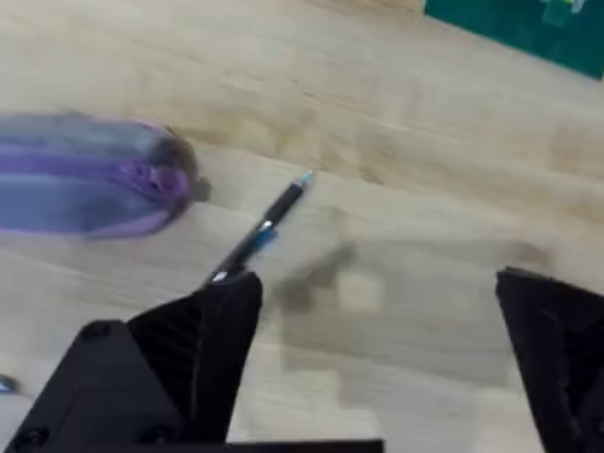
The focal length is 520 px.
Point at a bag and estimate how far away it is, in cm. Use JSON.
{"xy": [51, 176], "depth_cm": 29.6}
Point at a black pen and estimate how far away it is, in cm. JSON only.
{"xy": [258, 234], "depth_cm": 39.1}
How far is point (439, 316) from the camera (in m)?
0.410
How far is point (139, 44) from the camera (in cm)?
39.6
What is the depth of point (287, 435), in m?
0.392
